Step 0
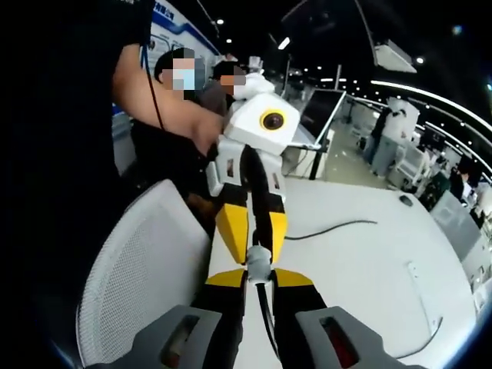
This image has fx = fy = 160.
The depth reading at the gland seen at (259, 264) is 4.3 inches.
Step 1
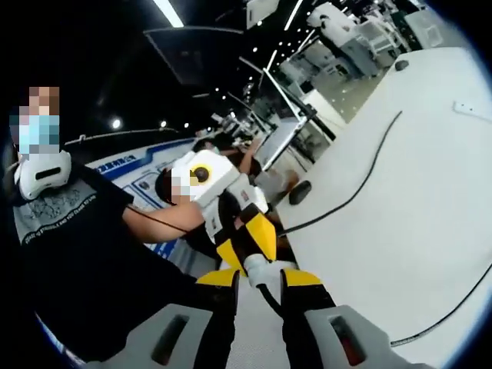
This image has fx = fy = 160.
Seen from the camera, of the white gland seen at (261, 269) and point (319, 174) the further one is point (319, 174).
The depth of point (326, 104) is 63.9 inches.
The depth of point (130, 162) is 67.4 inches.
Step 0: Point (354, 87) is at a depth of 149.4 inches.
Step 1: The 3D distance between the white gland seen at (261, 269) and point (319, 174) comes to 19.0 inches.
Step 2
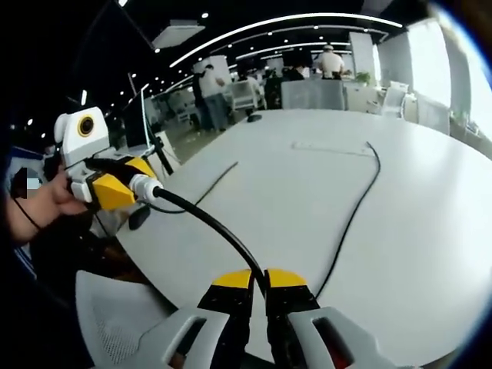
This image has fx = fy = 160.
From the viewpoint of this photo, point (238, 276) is 3.6 inches away.
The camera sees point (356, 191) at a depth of 13.2 inches.
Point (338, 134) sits 23.2 inches from the camera.
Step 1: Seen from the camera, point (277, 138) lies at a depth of 27.3 inches.
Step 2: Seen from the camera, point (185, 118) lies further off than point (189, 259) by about 151.4 inches.
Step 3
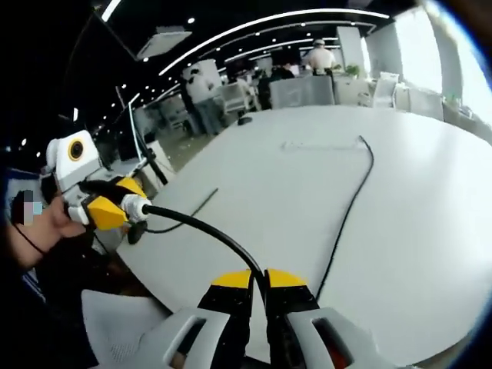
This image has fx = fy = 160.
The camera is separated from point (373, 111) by 26.2 inches.
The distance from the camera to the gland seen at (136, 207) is 4.3 inches.
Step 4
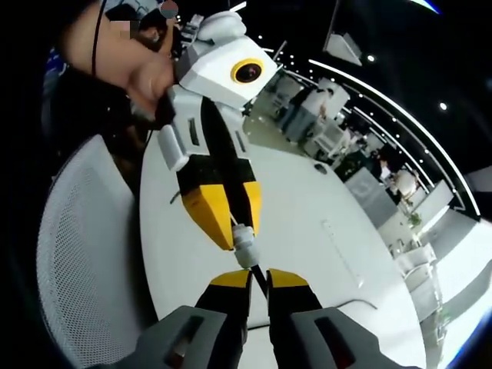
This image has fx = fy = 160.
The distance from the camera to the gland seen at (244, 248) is 4.4 inches.
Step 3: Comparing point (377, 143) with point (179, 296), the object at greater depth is point (377, 143).
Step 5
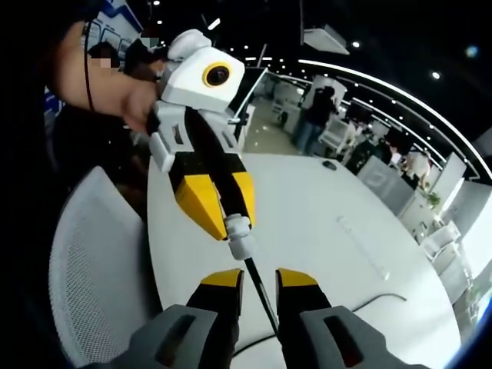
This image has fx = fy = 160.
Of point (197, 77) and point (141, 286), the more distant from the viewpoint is point (141, 286).
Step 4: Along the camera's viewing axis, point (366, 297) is 15.5 inches out.
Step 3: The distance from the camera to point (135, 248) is 15.2 inches.
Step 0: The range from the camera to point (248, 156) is 6.9 inches.
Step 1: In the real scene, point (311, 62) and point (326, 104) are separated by 138.8 inches, point to point.
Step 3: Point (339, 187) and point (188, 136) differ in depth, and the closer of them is point (339, 187).
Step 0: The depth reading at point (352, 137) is 152.1 inches.
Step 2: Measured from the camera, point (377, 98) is 80.4 inches away.
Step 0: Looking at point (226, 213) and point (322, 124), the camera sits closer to point (226, 213).
